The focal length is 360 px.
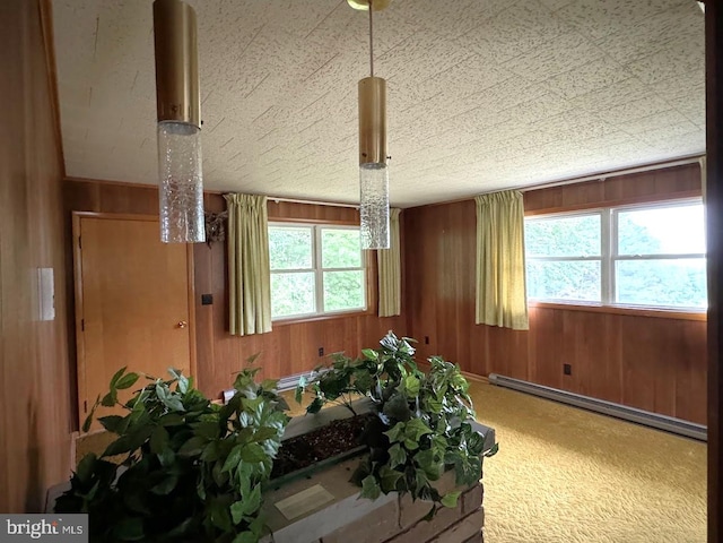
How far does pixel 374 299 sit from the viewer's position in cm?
484

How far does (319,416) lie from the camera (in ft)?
3.70

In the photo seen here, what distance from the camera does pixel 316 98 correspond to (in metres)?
1.62

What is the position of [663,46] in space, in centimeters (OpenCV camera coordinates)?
(106, -79, 128)

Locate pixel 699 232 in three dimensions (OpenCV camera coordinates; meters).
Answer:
(2.58, -0.30, 2.77)

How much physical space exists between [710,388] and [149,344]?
3.74 meters

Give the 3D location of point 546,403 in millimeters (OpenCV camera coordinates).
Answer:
(1794, 1278, 3529)

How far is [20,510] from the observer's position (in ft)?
2.11

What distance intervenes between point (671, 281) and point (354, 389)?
10.4 ft

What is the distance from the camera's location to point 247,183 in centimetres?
330

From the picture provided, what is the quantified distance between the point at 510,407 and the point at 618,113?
264cm

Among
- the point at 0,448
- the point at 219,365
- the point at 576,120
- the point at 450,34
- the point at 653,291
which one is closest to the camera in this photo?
the point at 0,448

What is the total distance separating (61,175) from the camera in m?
2.62

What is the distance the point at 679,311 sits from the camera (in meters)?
2.87

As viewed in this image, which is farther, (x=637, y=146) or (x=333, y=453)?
(x=637, y=146)

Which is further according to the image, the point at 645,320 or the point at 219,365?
the point at 219,365

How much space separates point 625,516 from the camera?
1996 millimetres

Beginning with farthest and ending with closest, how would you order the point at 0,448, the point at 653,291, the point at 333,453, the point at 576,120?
the point at 653,291
the point at 576,120
the point at 333,453
the point at 0,448

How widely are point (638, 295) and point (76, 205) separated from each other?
190 inches

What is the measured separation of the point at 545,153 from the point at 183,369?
140 inches

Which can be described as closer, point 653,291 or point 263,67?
point 263,67

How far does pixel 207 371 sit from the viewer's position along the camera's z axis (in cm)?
364

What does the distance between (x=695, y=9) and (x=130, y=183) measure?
3.73 meters
